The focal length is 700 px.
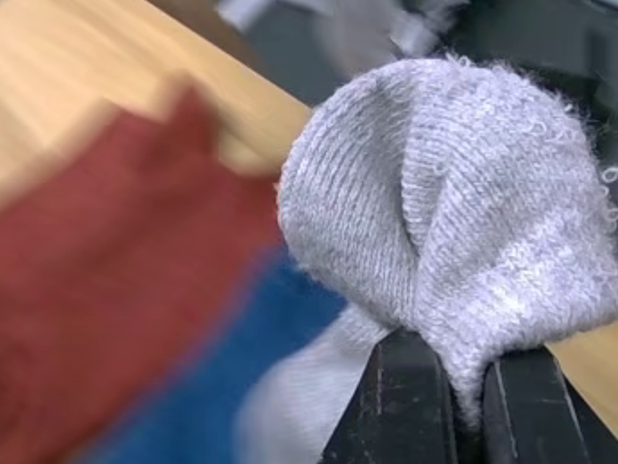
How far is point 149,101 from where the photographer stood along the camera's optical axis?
1.249 feet

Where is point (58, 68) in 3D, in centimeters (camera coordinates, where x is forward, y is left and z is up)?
(44.1, 14.8, 9.6)

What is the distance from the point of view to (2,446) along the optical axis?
0.901 feet

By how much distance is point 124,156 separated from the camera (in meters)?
0.35

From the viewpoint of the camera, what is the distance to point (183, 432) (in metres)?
0.24

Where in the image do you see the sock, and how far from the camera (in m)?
(445,215), 0.087 m

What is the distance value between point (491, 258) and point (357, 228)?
0.02 metres

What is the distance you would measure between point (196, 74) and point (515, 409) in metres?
0.33

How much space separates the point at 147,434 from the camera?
24.3cm

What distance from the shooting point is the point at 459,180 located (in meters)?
0.09

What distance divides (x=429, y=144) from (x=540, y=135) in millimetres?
14

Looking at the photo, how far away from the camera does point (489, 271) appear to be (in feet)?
0.28

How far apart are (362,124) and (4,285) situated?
282 mm

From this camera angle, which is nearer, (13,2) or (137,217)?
(137,217)

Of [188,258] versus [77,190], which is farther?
[77,190]

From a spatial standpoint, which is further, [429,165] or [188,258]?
[188,258]

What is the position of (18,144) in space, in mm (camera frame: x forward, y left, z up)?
(411, 160, 48)

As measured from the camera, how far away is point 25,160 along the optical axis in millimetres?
398
